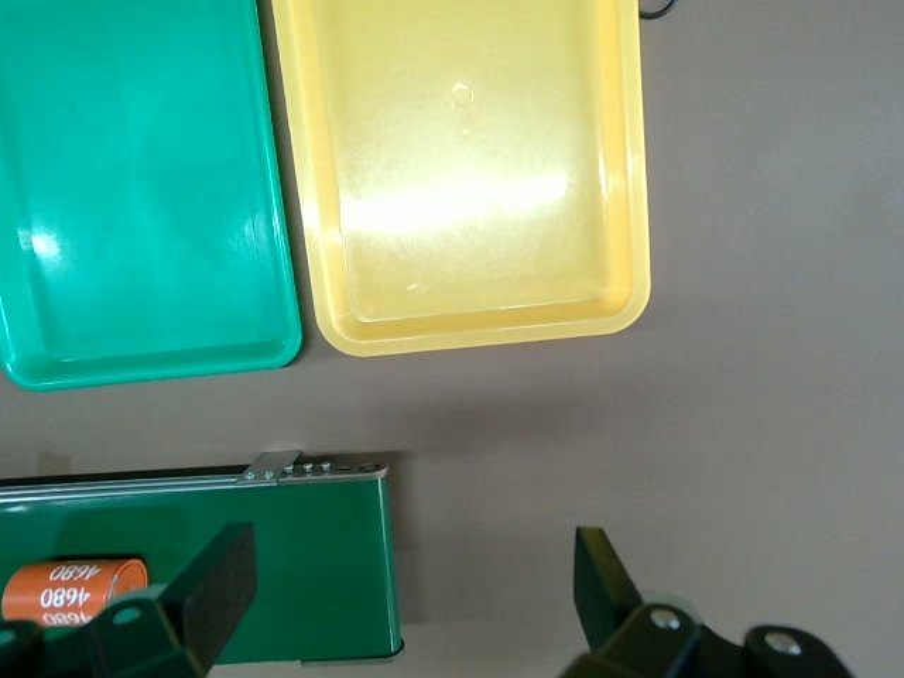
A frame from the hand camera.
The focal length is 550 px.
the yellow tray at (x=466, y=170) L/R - right
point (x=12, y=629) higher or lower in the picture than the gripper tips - lower
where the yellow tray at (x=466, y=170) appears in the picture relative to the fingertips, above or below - above
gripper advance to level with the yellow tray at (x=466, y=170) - 0.295 metres
